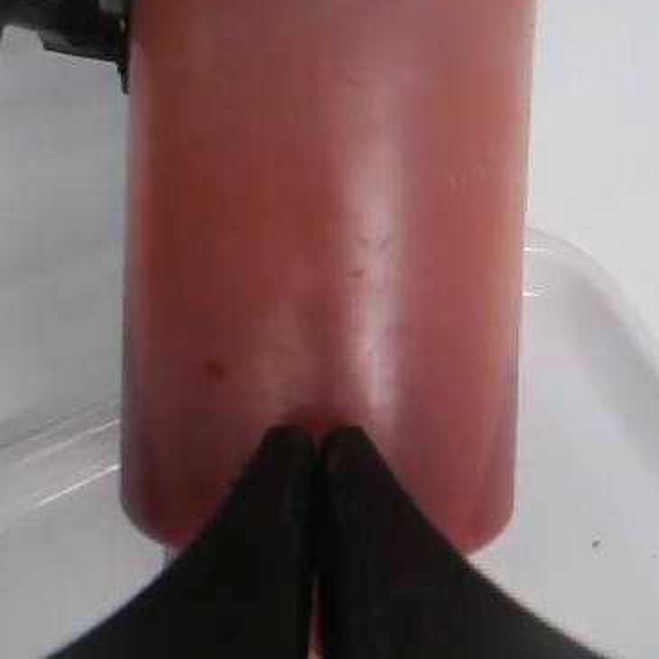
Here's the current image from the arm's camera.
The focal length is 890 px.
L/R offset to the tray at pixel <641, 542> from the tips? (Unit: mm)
right by 87mm
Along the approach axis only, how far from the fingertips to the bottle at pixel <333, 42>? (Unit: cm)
2.3cm
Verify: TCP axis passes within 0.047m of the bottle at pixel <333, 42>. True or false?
false
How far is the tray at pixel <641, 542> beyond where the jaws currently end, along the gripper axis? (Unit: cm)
9.2cm
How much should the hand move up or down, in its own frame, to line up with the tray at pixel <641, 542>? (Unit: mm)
down by 68mm
